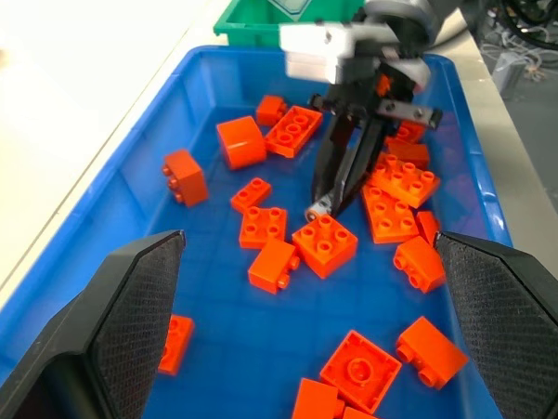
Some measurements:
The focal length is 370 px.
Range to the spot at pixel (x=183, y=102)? 30.4cm
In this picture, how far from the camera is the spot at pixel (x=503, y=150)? 31.5cm
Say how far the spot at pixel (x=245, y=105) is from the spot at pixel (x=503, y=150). 23.4cm
